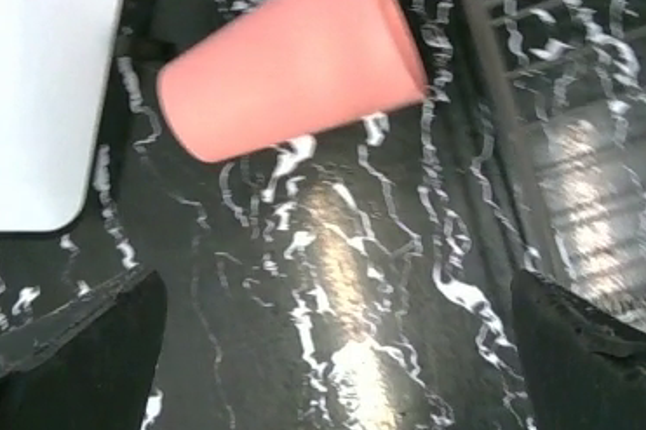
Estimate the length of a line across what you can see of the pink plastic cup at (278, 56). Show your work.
True size ≈ 7.0 cm
Edges: (257, 9), (314, 132)
Apparent size = √((314 - 257)² + (132 - 9)²) = 136 px
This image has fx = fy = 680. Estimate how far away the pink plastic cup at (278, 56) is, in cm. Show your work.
Distance from the camera = focal length × true size / apparent size = 680 × 7.0 / 136 = 35.0 cm
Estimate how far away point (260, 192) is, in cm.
42.1
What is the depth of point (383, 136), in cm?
40.8
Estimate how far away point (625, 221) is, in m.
0.395
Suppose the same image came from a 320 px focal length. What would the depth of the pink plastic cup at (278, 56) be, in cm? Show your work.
Distance from the camera = focal length × true size / apparent size = 320 × 7.0 / 136 = 16.5 cm
